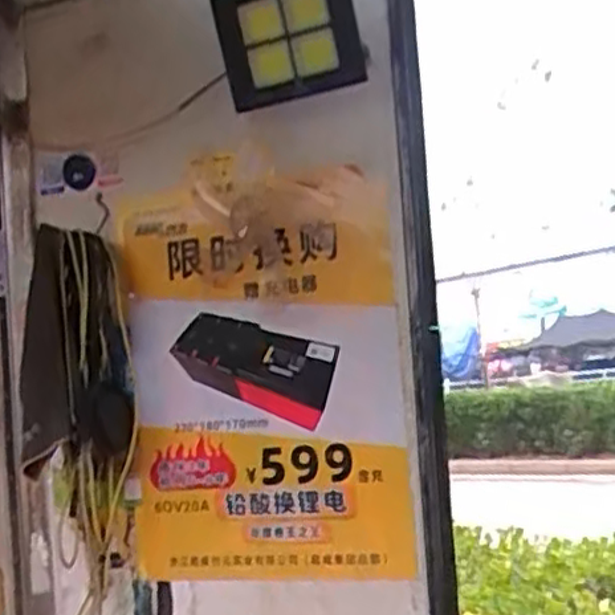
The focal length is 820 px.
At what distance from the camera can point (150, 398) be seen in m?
1.715

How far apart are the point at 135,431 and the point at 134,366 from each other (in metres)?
0.137

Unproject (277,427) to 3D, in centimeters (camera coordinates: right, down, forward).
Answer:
(-6.0, 24.2, 163.5)

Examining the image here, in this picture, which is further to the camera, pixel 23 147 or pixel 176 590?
pixel 23 147

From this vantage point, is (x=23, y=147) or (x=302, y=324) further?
(x=23, y=147)

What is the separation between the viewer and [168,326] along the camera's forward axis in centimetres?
172.4

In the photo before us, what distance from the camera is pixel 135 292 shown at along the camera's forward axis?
5.716 ft

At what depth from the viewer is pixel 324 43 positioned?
1.512 meters

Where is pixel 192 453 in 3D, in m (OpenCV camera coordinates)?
(-0.238, 0.303, 1.682)

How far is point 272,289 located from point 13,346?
0.682m

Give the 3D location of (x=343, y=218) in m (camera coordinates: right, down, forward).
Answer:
(0.070, -0.172, 1.585)

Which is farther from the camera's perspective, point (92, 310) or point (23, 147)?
point (23, 147)

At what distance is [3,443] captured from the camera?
6.526 feet

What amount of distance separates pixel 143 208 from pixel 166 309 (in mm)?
212

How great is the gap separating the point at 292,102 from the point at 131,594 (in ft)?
3.444

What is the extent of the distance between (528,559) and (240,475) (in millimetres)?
1408

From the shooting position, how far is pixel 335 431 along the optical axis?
159.9cm

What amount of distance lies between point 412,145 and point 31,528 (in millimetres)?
1248

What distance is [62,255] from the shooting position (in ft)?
5.345

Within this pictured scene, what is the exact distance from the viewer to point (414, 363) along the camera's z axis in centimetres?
156.8

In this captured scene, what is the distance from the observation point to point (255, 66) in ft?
5.220
